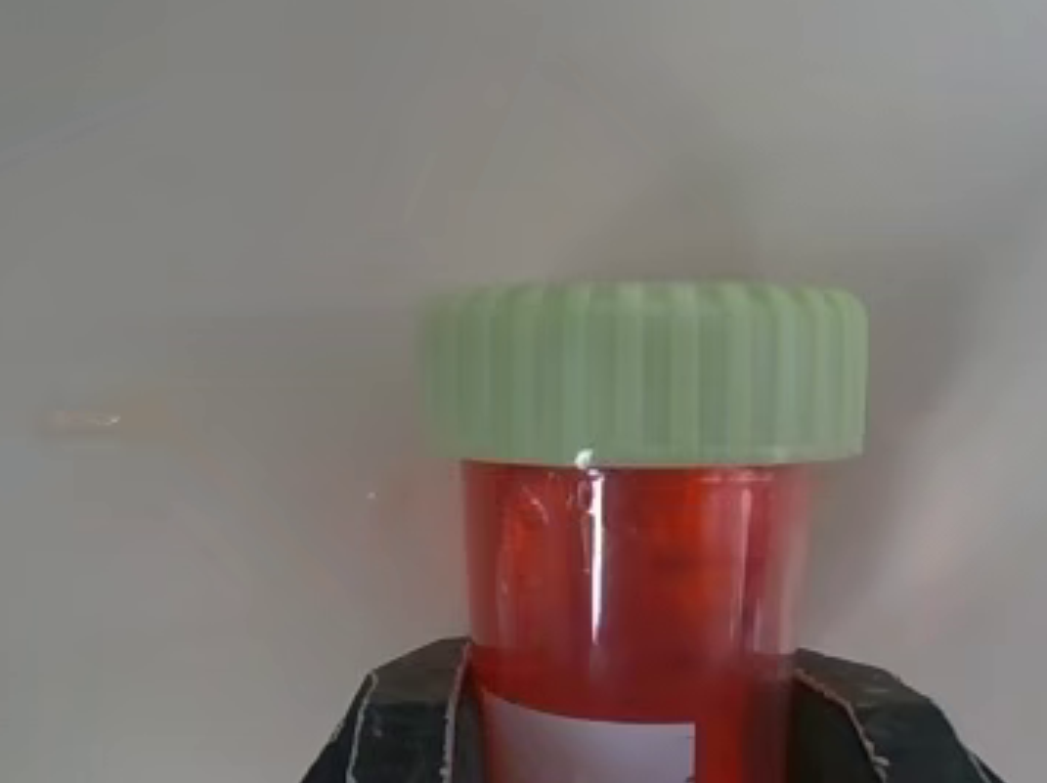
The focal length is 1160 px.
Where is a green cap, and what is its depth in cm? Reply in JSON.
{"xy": [590, 373], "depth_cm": 7.7}
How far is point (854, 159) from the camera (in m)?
0.110
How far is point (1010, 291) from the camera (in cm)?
11.2
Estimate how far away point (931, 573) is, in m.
0.115
